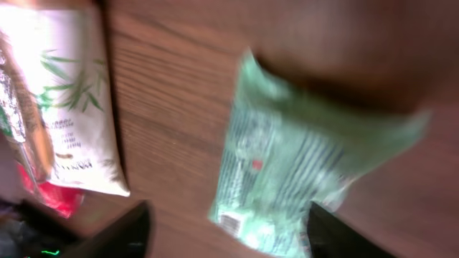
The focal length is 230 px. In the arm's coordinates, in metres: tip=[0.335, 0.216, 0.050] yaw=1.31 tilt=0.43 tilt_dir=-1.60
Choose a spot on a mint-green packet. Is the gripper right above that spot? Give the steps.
Mint-green packet: at (303, 145)
Spot straight below the gripper: (254, 163)
Error right in the image ≈ 0.023 m
Error up in the image ≈ 0.016 m
Image right, in the arm's axes = (cos(yaw), sin(yaw)) = (cos(1.31), sin(1.31)) = (0.258, 0.966)
Image up, in the arm's axes = (-sin(yaw), cos(yaw)) = (-0.966, 0.258)
Move = error right × image right + error up × image up = 0.023 × (0.258, 0.966) + 0.016 × (-0.966, 0.258) = (-0.010, 0.026) m
New position = tip + move = (0.335, 0.216) + (-0.010, 0.026) = (0.325, 0.242) m
Distance to move = √((-0.010)² + 0.026²) = 0.028 m
Lined up (within 0.02 m)? 0.028 ≥ 0.02, so no
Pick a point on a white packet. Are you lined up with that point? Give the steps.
White packet: at (54, 36)
Spot straight below the gripper: (254, 163)
Error right in the image ≈ -0.110 m
Error up in the image ≈ 0.059 m
Image right, in the arm's axes = (cos(yaw), sin(yaw)) = (cos(1.31), sin(1.31)) = (0.258, 0.966)
Image up, in the arm's axes = (-sin(yaw), cos(yaw)) = (-0.966, 0.258)
Move = error right × image right + error up × image up = -0.110 × (0.258, 0.966) + 0.059 × (-0.966, 0.258) = (-0.085, -0.091) m
New position = tip + move = (0.335, 0.216) + (-0.085, -0.091) = (0.250, 0.125) m
Distance to move = √((-0.085)² + (-0.091)²) = 0.125 m
Lined up (within 0.02 m)? 0.125 ≥ 0.02, so no
